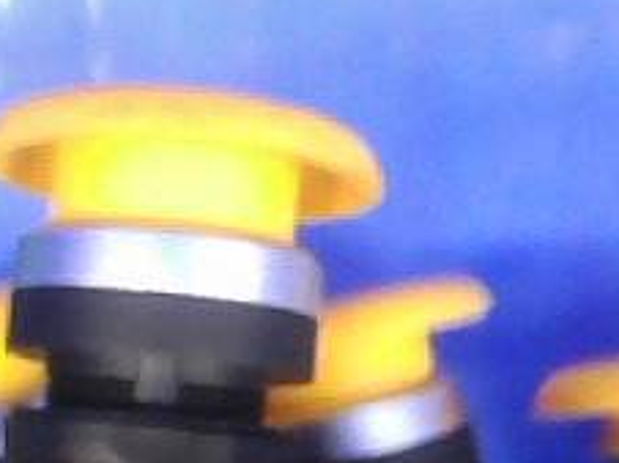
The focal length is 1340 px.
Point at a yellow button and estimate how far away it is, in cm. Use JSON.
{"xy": [121, 154], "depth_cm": 12.7}
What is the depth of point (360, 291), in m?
0.18
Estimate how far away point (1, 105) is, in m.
0.18
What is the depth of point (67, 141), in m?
0.13
